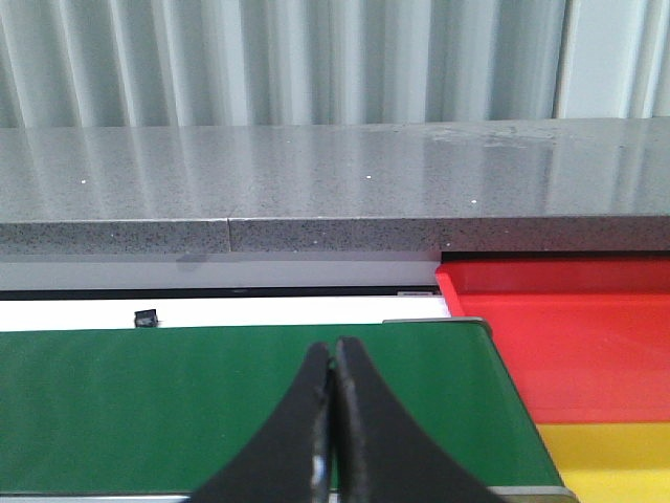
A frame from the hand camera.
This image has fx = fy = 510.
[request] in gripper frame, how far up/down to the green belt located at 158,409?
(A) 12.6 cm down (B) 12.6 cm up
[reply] A
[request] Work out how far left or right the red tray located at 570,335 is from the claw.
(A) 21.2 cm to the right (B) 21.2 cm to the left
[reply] A
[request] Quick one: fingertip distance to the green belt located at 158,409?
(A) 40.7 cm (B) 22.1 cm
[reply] B
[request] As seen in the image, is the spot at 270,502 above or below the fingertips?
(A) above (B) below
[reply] B
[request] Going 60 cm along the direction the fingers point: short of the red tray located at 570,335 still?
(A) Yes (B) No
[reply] B
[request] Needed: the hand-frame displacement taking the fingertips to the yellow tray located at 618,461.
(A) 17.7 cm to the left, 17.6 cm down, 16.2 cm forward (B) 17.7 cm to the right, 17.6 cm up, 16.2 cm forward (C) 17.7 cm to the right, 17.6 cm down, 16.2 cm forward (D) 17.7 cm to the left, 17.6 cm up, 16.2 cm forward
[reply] C
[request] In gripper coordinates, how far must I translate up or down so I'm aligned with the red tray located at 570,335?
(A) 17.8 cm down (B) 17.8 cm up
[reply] A
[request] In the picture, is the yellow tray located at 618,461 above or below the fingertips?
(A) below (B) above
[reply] A
